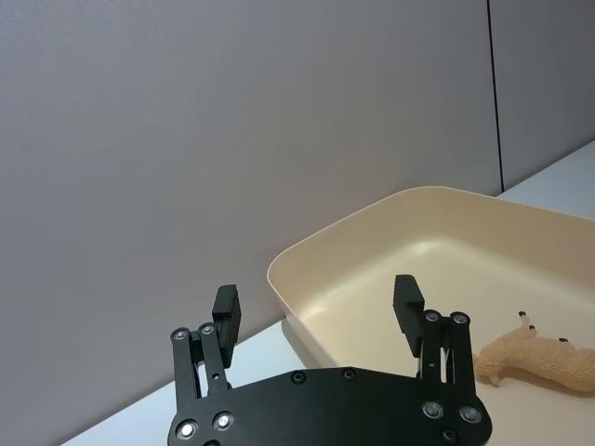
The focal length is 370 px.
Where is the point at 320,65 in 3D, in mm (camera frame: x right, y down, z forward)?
(22, -158, 380)

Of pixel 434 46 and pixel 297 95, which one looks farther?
pixel 434 46

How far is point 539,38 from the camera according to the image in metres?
0.545

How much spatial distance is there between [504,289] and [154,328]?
0.355m

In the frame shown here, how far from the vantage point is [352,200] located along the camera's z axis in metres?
0.446

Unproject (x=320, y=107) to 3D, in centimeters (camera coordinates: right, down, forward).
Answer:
(2.3, -11.8, 39.2)

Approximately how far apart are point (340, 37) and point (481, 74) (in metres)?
0.240

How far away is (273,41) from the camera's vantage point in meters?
0.350

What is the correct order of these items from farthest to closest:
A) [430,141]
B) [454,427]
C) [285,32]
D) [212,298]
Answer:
1. [430,141]
2. [212,298]
3. [285,32]
4. [454,427]

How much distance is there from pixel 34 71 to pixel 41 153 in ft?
0.200

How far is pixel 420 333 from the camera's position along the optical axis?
153 millimetres

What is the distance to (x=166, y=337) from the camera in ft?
1.224

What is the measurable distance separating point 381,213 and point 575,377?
24.6cm

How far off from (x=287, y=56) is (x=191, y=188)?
0.160m

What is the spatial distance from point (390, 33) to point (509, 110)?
0.260 meters

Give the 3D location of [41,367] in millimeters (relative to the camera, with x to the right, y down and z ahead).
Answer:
(-228, 133, 321)

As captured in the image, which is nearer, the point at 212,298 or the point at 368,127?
the point at 212,298

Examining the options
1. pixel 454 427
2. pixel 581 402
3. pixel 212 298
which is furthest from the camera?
pixel 212 298

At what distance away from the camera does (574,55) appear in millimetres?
600

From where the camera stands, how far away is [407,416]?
108mm

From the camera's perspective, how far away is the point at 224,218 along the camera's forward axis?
0.371 m

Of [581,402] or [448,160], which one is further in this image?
[448,160]

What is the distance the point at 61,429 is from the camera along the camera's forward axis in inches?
13.47
